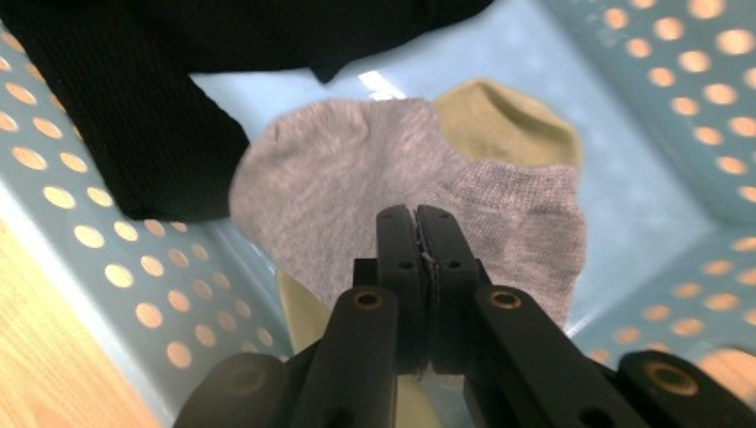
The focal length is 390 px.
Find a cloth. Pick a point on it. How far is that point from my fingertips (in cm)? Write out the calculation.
Where the fingertips would meet: at (408, 236), depth ≈ 11.2 cm
Cloth: at (350, 157), depth ≈ 16.8 cm
Forward = object depth - fingertip depth = 16.8 - 11.2 = 5.6 cm
Right of the fingertips ≈ -2.1 cm
Down from the fingertips ≈ -3.1 cm
Total distance = √(forward² + right² + down²) = √(5.6² + (-2.1)² + (-3.1)²) = 6.7 cm
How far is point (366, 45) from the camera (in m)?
0.171
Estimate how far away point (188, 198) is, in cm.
16.2
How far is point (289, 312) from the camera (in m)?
0.166
